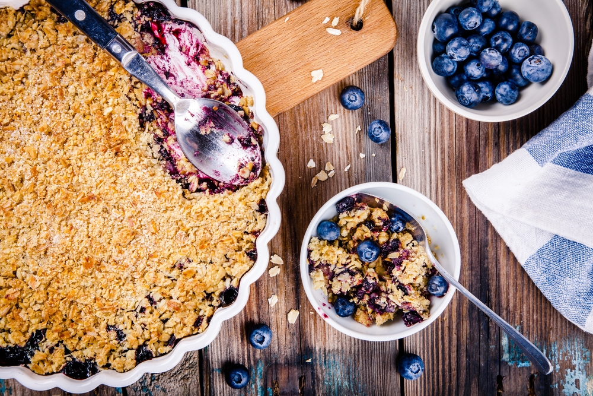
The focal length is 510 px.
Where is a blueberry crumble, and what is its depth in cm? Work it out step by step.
Position in the image: (371, 266)
Endpoints: (331, 220), (423, 320)
Span in the image = sqrt((423 - 331)^2 + (320 - 220)^2) = 136 px
Physical span ≈ 8.4 cm
Depth = focal length * physical span / span in the image = 510 * 8.4 / 136 = 31.5 cm
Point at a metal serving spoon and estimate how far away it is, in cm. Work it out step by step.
Position in the image: (489, 312)
Endpoints: (359, 193), (551, 371)
Span in the image = sqrt((551 - 359)^2 + (371 - 193)^2) = 262 px
Physical span ≈ 16.0 cm
Depth = focal length * physical span / span in the image = 510 * 16.0 / 262 = 31.1 cm
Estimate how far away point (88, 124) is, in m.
0.30
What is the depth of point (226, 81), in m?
0.30
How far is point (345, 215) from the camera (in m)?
0.31
